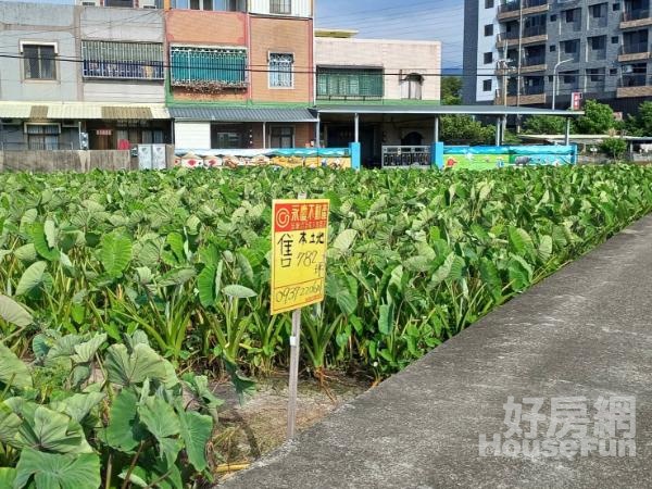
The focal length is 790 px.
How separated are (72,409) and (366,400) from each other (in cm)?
130

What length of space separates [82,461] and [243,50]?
116ft

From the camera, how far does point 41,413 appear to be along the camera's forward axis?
221 centimetres

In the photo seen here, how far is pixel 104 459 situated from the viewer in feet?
8.65

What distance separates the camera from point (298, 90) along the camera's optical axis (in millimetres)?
37406

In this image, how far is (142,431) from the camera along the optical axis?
245 centimetres

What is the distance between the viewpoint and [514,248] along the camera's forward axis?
5668 mm

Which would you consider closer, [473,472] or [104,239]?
[473,472]

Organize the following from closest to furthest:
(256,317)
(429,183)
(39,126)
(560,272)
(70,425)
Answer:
(70,425)
(256,317)
(560,272)
(429,183)
(39,126)

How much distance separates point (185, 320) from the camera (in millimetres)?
4484

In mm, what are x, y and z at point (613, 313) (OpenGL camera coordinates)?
(1786, -429, -4887)

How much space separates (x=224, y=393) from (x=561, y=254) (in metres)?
3.66

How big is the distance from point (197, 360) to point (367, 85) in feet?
116

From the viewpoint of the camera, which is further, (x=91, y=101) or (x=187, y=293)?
(x=91, y=101)

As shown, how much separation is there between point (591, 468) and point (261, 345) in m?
2.29

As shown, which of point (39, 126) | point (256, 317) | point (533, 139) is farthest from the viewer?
point (533, 139)

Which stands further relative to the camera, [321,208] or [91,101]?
[91,101]

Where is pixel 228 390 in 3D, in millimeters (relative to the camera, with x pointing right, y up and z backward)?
(-540, -812, -4367)

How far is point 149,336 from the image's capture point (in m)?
4.54

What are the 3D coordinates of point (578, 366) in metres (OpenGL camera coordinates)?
(1.21, -0.59, -3.77)

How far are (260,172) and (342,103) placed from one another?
24096mm

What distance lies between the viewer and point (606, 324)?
4.61 m

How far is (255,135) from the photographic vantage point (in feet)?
120
